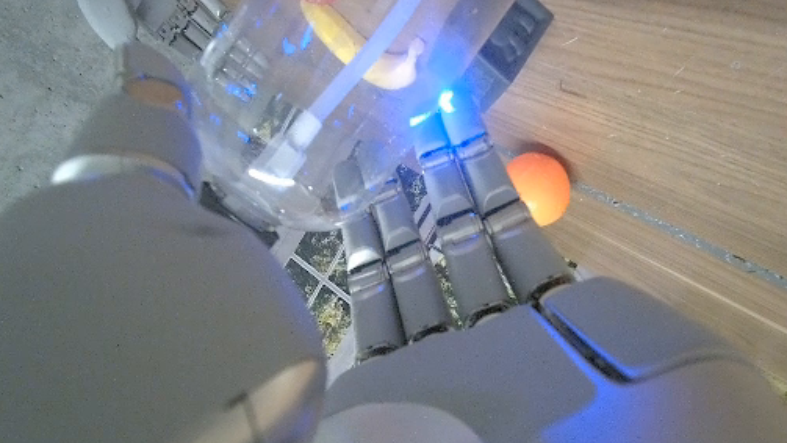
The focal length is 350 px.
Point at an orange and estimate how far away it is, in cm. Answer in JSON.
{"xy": [539, 174], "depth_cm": 35.1}
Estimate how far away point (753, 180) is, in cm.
24.0
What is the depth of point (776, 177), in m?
0.227
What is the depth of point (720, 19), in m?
0.174
